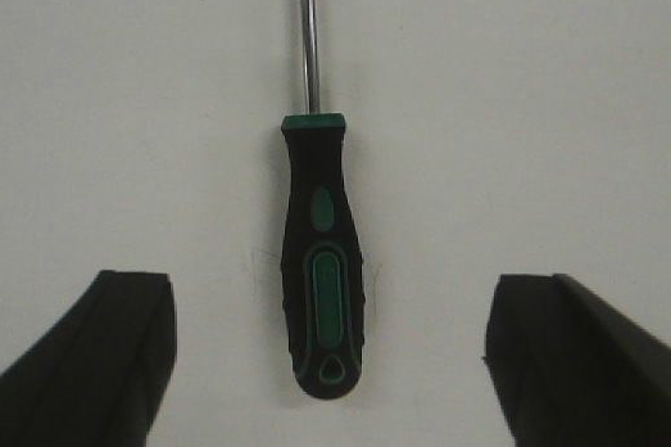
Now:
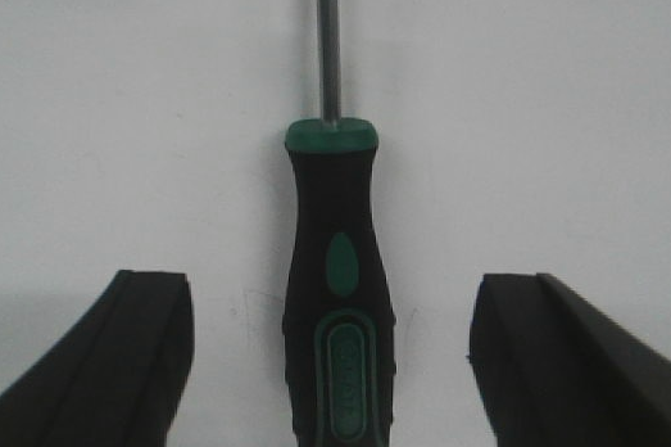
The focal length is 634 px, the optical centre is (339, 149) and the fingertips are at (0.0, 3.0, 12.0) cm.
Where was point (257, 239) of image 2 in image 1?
[261, 209]
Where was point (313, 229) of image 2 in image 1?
[301, 183]
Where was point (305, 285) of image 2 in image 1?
[296, 224]
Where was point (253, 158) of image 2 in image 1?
[257, 147]
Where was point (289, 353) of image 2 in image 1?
[285, 286]
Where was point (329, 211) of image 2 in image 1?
[312, 169]
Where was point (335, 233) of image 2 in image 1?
[317, 187]
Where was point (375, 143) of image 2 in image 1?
[344, 123]
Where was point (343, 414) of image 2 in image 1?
[327, 323]
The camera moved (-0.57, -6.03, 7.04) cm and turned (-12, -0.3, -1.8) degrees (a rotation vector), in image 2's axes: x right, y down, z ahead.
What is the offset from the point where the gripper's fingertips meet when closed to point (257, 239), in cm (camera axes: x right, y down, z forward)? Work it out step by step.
Match in image 1: (261, 209)
Lens distortion: small
Corrected for the turn = (261, 209) rotated by (12, 0.3, 1.8) degrees = (264, 73)
Shift in y = 73 − 239 = -166 px
Pixels from centre = 73 − 149 = -76 px
Depth = (focal length × move down − pixels from centre × move ahead) / shift = (634 × (-6.03) − (-76) × 7.04) / (-166) = (-3823.02 − (-535.04)) / (-166) = -3287.98 / (-166) = 19.8 cm
Right of the camera = (x − centre x) × depth / focal length = (257 − 339) × 19.8 / 634 = -2.6 cm
Down from the camera = (y − centre y) × depth / focal length = (239 − 149) × 19.8 / 634 = 2.8 cm
Offset = (right, down, depth) − fingertips = (-2.6, 2.8, 19.8) − (0.0, 3.0, 12.0) = (-2.6, -0.2, 7.8) cm
Would the fingertips close on that exact spot? no
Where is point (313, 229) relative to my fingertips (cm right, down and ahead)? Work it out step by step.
Match in image 1: (301, 183)
Lens distortion: small
Corrected for the turn = (301, 183) rotated by (12, 0.3, 1.8) degrees = (305, 48)
Shift in y = 48 − 229 = -181 px
Pixels from centre = 48 − 149 = -101 px
Depth = (focal length × move down − pixels from centre × move ahead) / shift = (634 × (-6.03) − (-101) × 7.04) / (-181) = (-3823.02 − (-711.04)) / (-181) = -3111.98 / (-181) = 17.2 cm
Right of the camera = (x − centre x) × depth / focal length = (313 − 339) × 17.2 / 634 = -0.7 cm
Down from the camera = (y − centre y) × depth / focal length = (229 − 149) × 17.2 / 634 = 2.2 cm
Offset = (right, down, depth) − fingertips = (-0.7, 2.2, 17.2) − (0.0, 3.0, 12.0) = (-0.7, -0.8, 5.2) cm
Would the fingertips close on that exact spot? no
